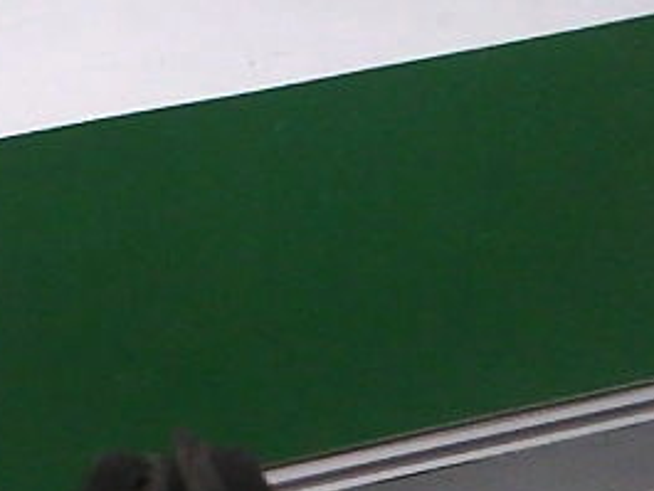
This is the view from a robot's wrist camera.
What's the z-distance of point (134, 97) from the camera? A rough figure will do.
53 cm
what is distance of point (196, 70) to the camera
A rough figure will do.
54 cm
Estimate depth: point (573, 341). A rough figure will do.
37 cm
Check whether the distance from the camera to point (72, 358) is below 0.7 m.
yes
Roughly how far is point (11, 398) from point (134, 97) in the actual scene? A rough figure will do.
21 cm
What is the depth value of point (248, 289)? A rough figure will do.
38 cm
